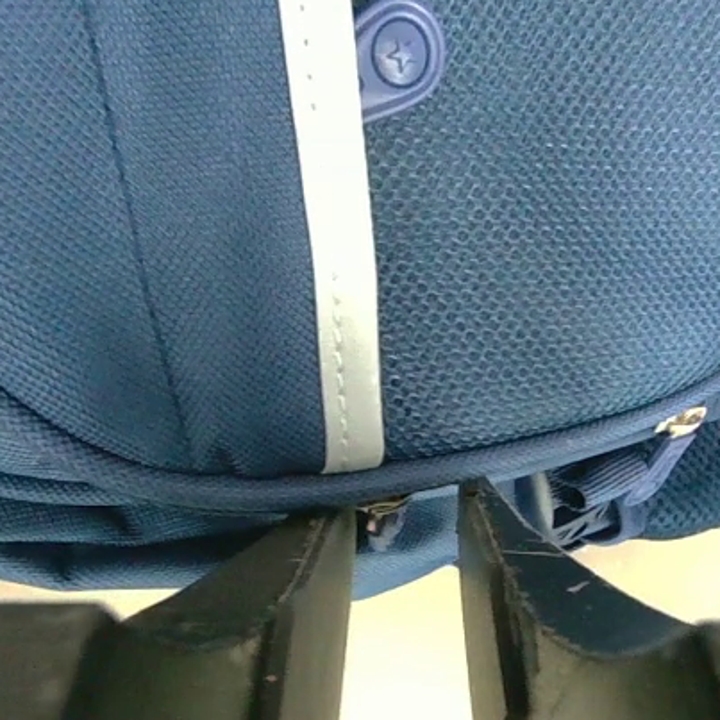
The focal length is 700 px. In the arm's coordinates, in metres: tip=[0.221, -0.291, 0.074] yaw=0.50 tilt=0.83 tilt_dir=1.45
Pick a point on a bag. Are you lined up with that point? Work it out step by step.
Bag: at (149, 306)
Where the gripper would land if it went straight down: (403, 487)
Offset right in the image ≈ -0.052 m
Offset up in the image ≈ 0.043 m
Image right, in the arm's axes = (cos(yaw), sin(yaw)) = (cos(0.50), sin(0.50)) = (0.878, 0.479)
Image up, in the arm's axes = (-sin(yaw), cos(yaw)) = (-0.479, 0.878)
Move = offset right × image right + offset up × image up = -0.052 × (0.878, 0.479) + 0.043 × (-0.479, 0.878) = (-0.066, 0.013) m
Goal = tip + move = (0.221, -0.291) + (-0.066, 0.013) = (0.155, -0.278) m
Distance to move = √((-0.066)² + 0.013²) = 0.067 m
Lined up (within 0.02 m)? 0.067 ≥ 0.02, so no
